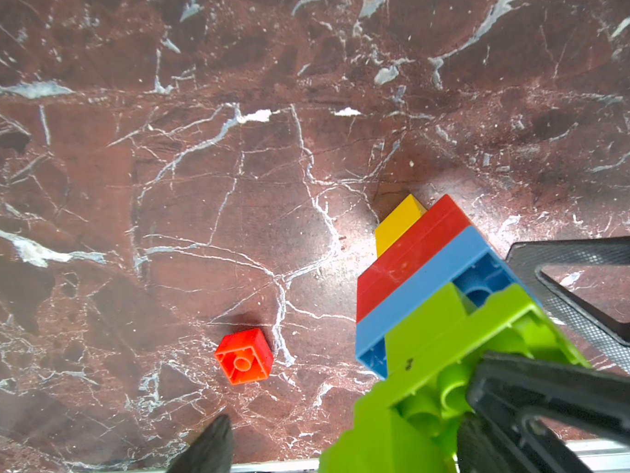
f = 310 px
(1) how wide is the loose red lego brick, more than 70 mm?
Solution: no
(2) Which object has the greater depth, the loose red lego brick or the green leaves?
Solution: loose red lego brick
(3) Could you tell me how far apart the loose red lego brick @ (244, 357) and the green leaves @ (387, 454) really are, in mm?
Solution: 175
